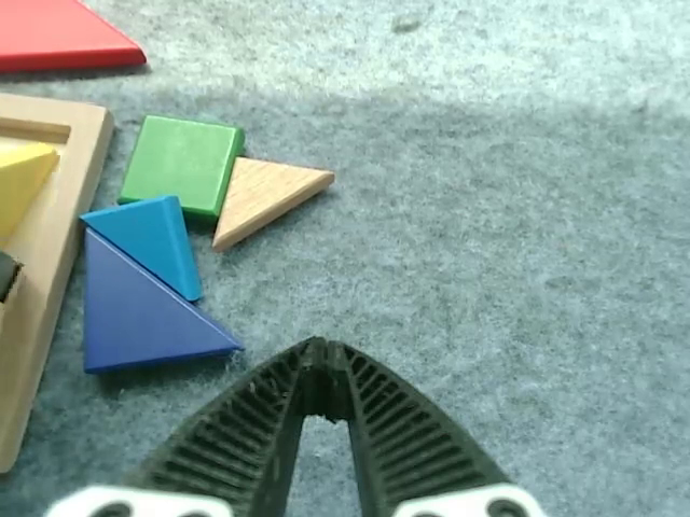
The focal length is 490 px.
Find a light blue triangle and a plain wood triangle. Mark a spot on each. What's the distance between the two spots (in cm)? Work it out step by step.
Light blue triangle: at (147, 228), depth ~ 15.5 cm
Plain wood triangle: at (264, 189), depth ~ 16.5 cm
Offset across the image ~ 3.8 cm
Depth offset = 16.5 - 15.5 = 1.0 cm
Distance = sqrt(offset across the image**2 + depth offset**2) = sqrt(3.8**2 + 1.0**2) = 3.9 cm
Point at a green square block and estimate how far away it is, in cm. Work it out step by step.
Pixel: (183, 158)
Edge pixels: (131, 156), (230, 175)
Size in the image = sqrt((230 - 131)**2 + (175 - 156)**2) = 101 px
True size ~ 3.5 cm
Depth = focal length * true size / size in the image = 490 * 3.5 / 101 = 17.0 cm
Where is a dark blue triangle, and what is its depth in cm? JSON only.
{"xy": [137, 322], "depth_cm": 14.8}
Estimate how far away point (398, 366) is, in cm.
15.9
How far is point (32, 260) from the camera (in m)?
0.15
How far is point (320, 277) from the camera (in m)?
0.17
